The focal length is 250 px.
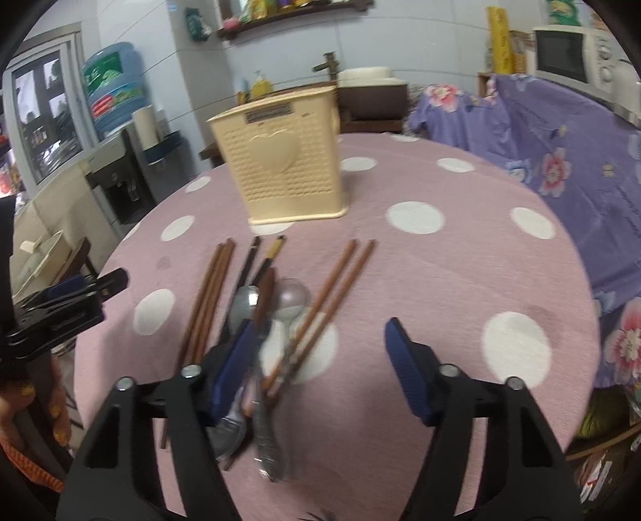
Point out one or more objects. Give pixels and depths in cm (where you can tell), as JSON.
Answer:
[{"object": "cream perforated utensil holder", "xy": [287, 168], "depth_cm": 26.6}, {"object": "microwave", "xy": [569, 52]}, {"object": "purple flowered cloth", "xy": [561, 160]}, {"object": "pink dotted table", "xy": [441, 261], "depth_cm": 22.1}, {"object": "brown wooden spoon", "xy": [267, 293], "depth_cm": 20.4}]

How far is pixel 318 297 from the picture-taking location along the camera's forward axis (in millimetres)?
213

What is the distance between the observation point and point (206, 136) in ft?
2.953

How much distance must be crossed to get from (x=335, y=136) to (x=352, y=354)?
213mm

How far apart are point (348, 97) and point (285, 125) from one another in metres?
0.594

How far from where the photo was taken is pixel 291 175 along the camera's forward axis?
0.893 feet

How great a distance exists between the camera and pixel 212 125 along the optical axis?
230 millimetres

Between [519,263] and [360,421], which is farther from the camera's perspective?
[519,263]

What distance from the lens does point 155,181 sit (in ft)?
2.658

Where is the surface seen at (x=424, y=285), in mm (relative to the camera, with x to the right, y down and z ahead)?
(93, 23, 205)

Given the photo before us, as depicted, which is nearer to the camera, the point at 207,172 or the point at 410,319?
the point at 410,319

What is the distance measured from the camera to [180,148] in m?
0.912

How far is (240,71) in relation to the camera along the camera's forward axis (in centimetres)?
96.8

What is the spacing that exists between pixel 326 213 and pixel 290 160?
8.1cm

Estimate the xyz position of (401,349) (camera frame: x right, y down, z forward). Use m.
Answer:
(0.033, 0.037, 0.092)

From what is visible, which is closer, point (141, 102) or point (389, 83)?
point (389, 83)

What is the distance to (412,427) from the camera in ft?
0.400

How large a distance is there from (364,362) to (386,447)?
6.5cm
